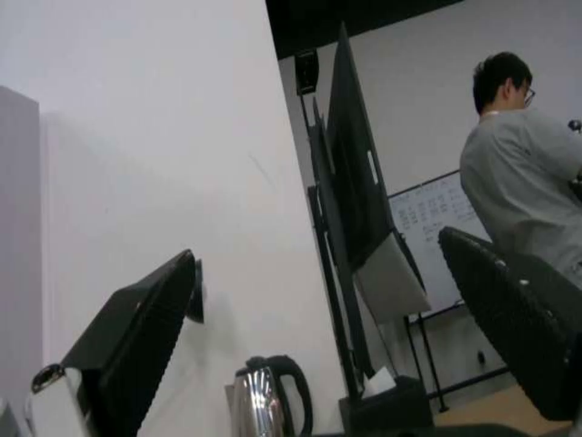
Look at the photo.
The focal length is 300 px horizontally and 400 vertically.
Q: How far is point (379, 301) from where the picture was taken? Tell me briefly.
A: The camera sees point (379, 301) at a depth of 204 centimeters.
Q: Please identify which of point (424, 77) and point (579, 275) is nearest the camera. Answer in a sentence.
A: For point (424, 77) versus point (579, 275), closer to the camera is point (579, 275).
Q: Based on this photo, what's the distance between point (379, 301) and point (579, 275)? Answer in a sentence.
A: Measured in 3D, the distance from point (379, 301) to point (579, 275) is 111 centimeters.
Q: What is the distance between the camera and point (205, 85)? Tell me briefly.
A: Measured from the camera, point (205, 85) is 103 centimeters away.
Q: how far apart point (424, 77) and point (205, 85)
Tell me briefly.
A: The distance of point (424, 77) from point (205, 85) is about 330 centimeters.
Q: I need to know which of point (470, 38) and point (63, 161) is farther from the camera. Answer in a sentence.
A: Looking at point (470, 38) and point (63, 161), the one further back is point (470, 38).
Q: I want to know how far point (20, 108) is from the camera. Tell me briefly.
A: Looking through the camera, point (20, 108) is about 97 centimeters away.
